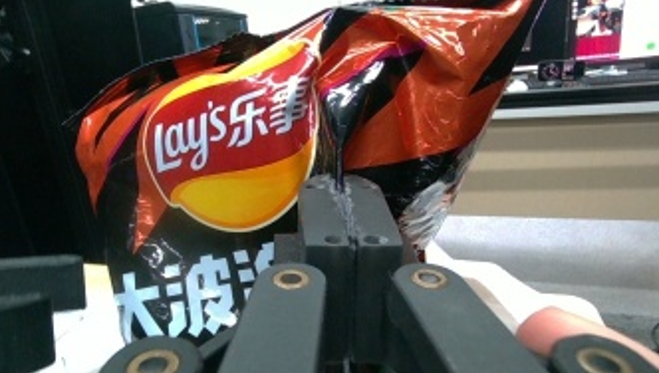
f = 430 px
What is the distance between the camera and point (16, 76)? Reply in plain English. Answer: Looks like 4.5 feet.
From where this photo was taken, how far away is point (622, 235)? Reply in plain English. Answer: Looks like 6.8 feet.
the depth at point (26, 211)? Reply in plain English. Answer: I'd say 4.6 feet.
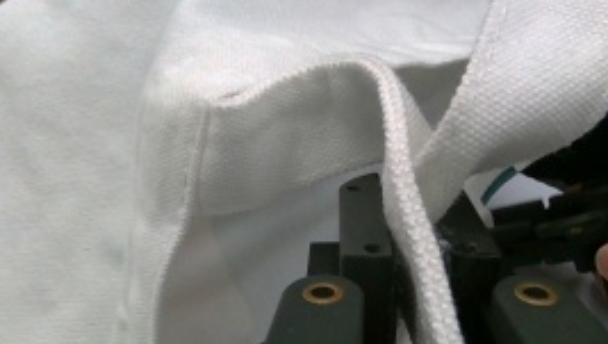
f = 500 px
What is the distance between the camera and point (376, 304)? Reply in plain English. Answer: Looks like 0.3 feet.
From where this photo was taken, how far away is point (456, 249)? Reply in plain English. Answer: Looks like 0.3 feet.
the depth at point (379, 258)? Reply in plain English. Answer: I'd say 0.3 feet.
